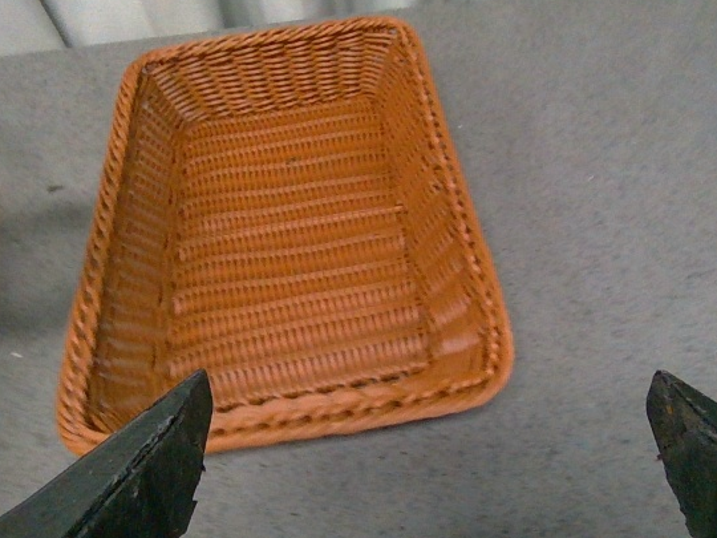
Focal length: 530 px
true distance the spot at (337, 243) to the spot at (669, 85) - 35.7 cm
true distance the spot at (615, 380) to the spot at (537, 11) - 43.1 cm
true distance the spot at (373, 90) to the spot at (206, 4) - 23.2 cm
